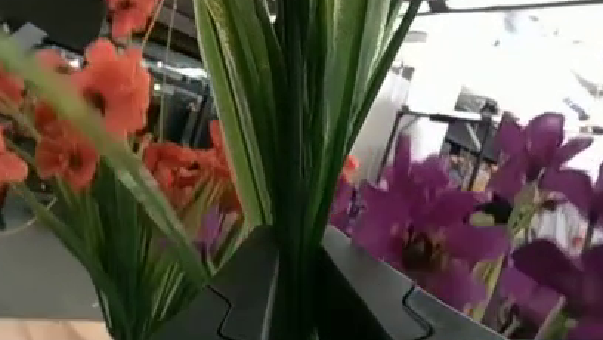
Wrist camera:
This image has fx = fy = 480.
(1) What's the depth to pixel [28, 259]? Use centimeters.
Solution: Pixel [28, 259] sits 304.1 centimeters from the camera.
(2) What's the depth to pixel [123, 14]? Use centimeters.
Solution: Pixel [123, 14] sits 27.2 centimeters from the camera.
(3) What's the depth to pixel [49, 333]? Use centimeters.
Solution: Pixel [49, 333] sits 58.0 centimeters from the camera.
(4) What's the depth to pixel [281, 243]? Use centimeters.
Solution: Pixel [281, 243] sits 9.7 centimeters from the camera.
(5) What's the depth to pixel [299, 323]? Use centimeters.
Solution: Pixel [299, 323] sits 10.0 centimeters from the camera.
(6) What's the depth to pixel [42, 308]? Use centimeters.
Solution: Pixel [42, 308] sits 242.6 centimeters from the camera.
